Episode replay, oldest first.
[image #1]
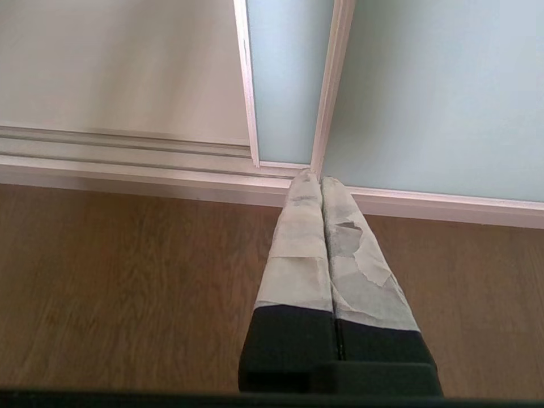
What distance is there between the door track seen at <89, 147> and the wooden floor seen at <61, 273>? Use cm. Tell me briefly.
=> roughly 26.1 centimeters
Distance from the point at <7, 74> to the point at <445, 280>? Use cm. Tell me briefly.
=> approx 108.4 centimeters
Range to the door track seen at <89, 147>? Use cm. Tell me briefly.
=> The depth is 78.4 centimeters.
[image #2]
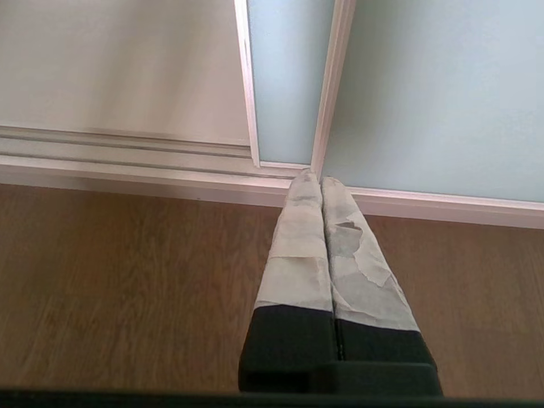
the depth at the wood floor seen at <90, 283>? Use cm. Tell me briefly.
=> The wood floor seen at <90, 283> sits about 73.5 centimeters away.
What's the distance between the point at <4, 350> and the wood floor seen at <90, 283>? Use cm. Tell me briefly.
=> They're about 17.8 centimeters apart.
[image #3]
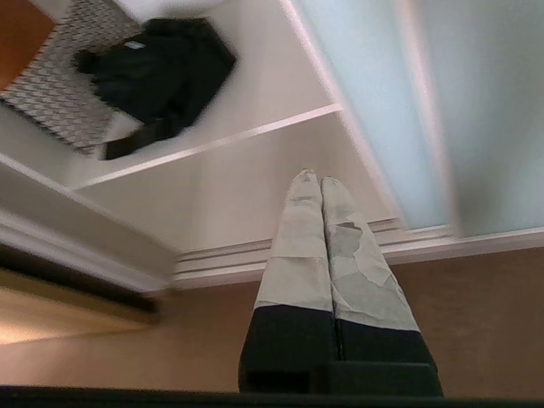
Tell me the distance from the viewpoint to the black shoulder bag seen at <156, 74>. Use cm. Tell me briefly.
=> It's roughly 81.7 centimeters from the lens.
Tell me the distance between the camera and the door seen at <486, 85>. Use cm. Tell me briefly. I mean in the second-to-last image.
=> It's roughly 45.0 centimeters from the lens.
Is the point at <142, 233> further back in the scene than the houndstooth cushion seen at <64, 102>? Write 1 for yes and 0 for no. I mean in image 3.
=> 1
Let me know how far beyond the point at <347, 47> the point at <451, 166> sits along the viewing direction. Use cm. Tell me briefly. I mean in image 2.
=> 19.9 centimeters farther.
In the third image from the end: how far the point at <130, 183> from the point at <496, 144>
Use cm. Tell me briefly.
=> Straight line: 68.6 centimeters.
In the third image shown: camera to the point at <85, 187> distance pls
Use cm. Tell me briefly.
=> Roughly 101.1 centimeters.
